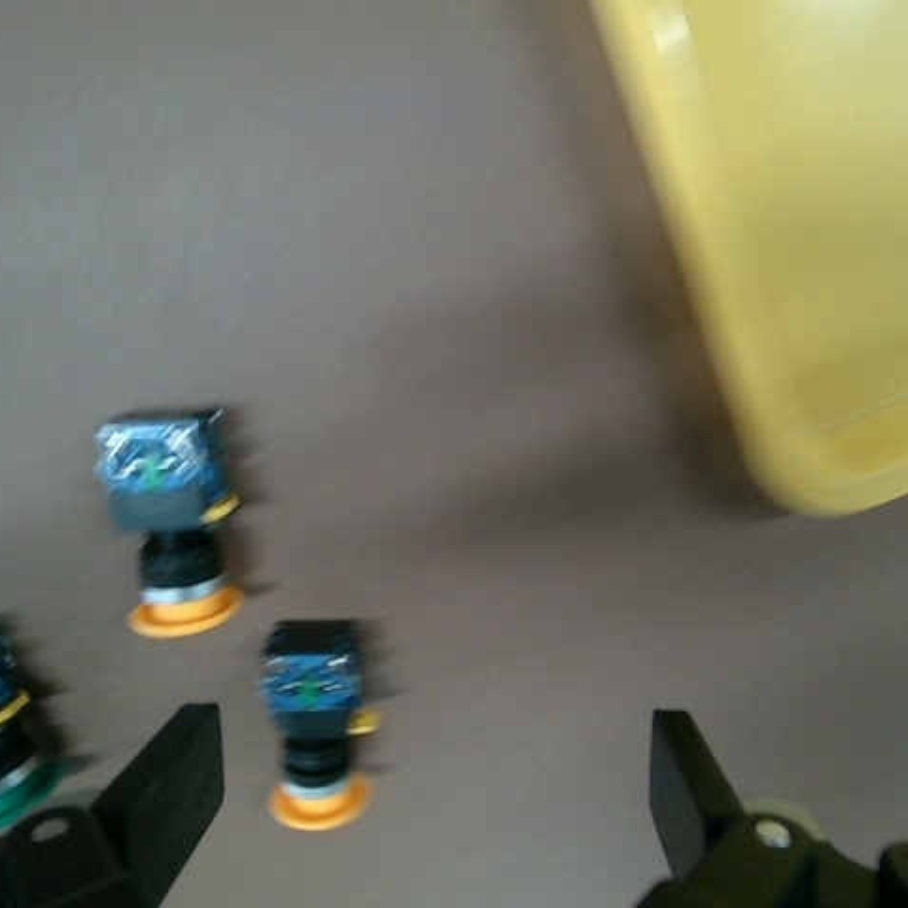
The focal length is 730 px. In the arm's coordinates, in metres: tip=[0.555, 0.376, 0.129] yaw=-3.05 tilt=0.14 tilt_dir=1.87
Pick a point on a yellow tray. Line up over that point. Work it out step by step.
Yellow tray: at (871, 165)
Spot straight below the gripper: (450, 527)
Offset right in the picture ≈ 0.153 m
Offset up in the picture ≈ 0.133 m
Picture right, in the arm's axes = (cos(yaw), sin(yaw)) = (cos(-3.05), sin(-3.05)) = (-0.996, -0.091)
Picture up, in the arm's axes = (-sin(yaw), cos(yaw)) = (0.091, -0.996)
Move = offset right * picture right + offset up * picture up = 0.153 * (-0.996, -0.091) + 0.133 * (0.091, -0.996) = (-0.140, -0.146) m
New position = tip + move = (0.555, 0.376) + (-0.140, -0.146) = (0.415, 0.230) m
Length of the move = sqrt((-0.140)^2 + (-0.146)^2) = 0.202 m
Lined up to begin with (within 0.02 m)? 0.202 >= 0.02, so no
